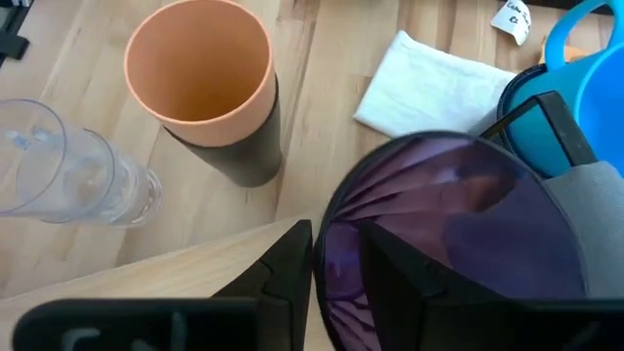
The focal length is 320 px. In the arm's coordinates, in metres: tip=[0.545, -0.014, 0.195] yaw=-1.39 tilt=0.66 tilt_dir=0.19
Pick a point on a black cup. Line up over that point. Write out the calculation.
Black cup: pixel (248, 156)
Where the gripper would land: (322, 260)
Gap right in the picture ≈ -0.054 m
Gap up in the picture ≈ 0.065 m
Picture right, in the arm's axes = (cos(yaw), sin(yaw)) = (cos(-1.39), sin(-1.39)) = (0.180, -0.984)
Picture up, in the arm's axes = (-sin(yaw), cos(yaw)) = (0.984, 0.180)
Move = gap right * picture right + gap up * picture up = -0.054 * (0.180, -0.984) + 0.065 * (0.984, 0.180) = (0.054, 0.065) m
Goal = tip + move = (0.545, -0.014) + (0.054, 0.065) = (0.599, 0.051) m
Distance to move = sqrt(0.054^2 + 0.065^2) = 0.085 m
Lined up to begin with (within 0.02 m)? 0.085 >= 0.02, so no
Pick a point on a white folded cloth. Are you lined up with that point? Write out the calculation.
White folded cloth: pixel (429, 82)
Where the gripper would land: (322, 260)
Gap right in the picture ≈ 0.117 m
Gap up in the picture ≈ 0.184 m
Picture right, in the arm's axes = (cos(yaw), sin(yaw)) = (cos(-1.39), sin(-1.39)) = (0.180, -0.984)
Picture up, in the arm's axes = (-sin(yaw), cos(yaw)) = (0.984, 0.180)
Move = gap right * picture right + gap up * picture up = 0.117 * (0.180, -0.984) + 0.184 * (0.984, 0.180) = (0.202, -0.082) m
Goal = tip + move = (0.545, -0.014) + (0.202, -0.082) = (0.747, -0.096) m
Distance to move = sqrt(0.202^2 + (-0.082)^2) = 0.218 m
Lined up (within 0.02 m)? 0.218 >= 0.02, so no
